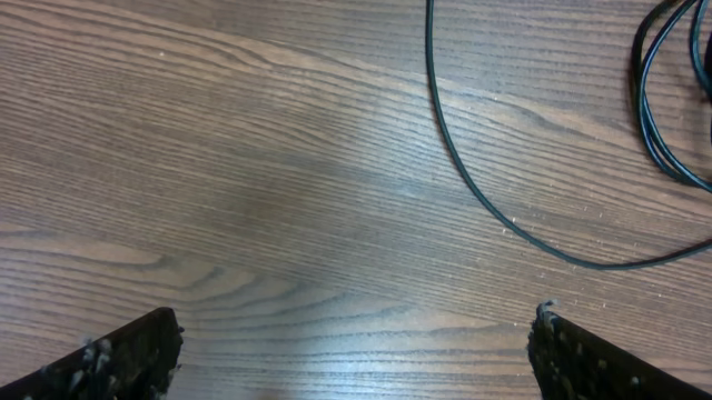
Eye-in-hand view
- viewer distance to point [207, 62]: 247 mm.
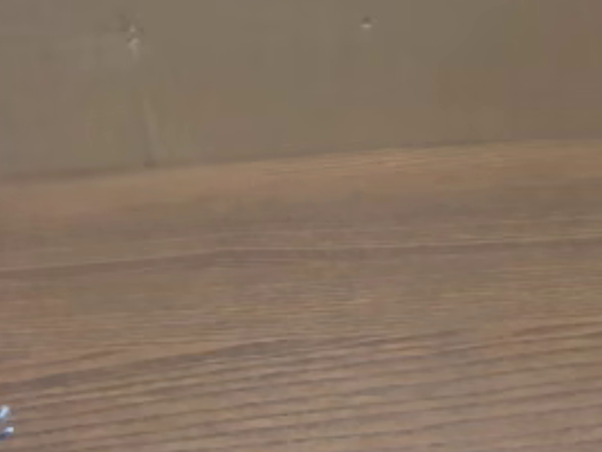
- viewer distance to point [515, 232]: 488 mm.
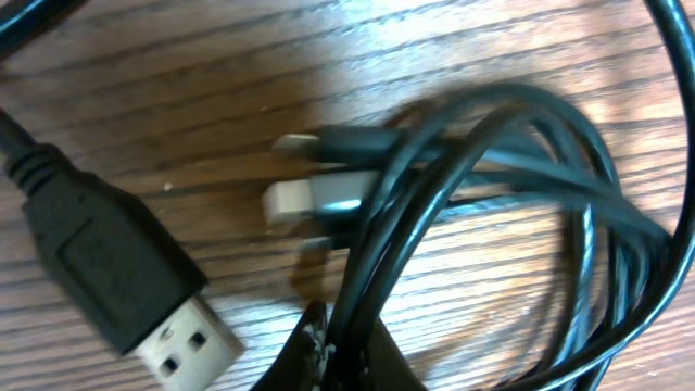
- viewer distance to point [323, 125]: 86 mm.
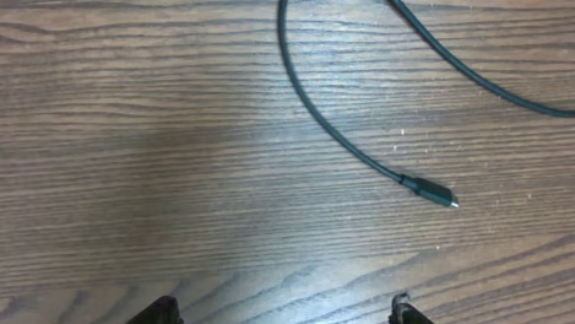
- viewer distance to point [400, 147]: 245 mm.
